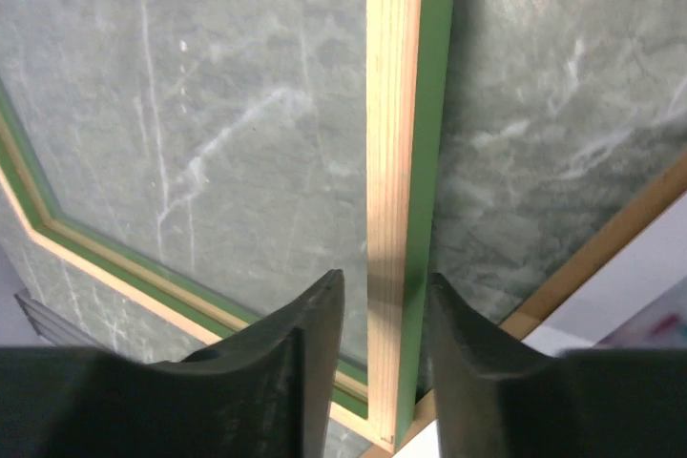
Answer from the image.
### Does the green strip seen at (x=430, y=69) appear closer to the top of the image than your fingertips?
yes

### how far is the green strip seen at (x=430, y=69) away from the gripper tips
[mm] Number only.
73

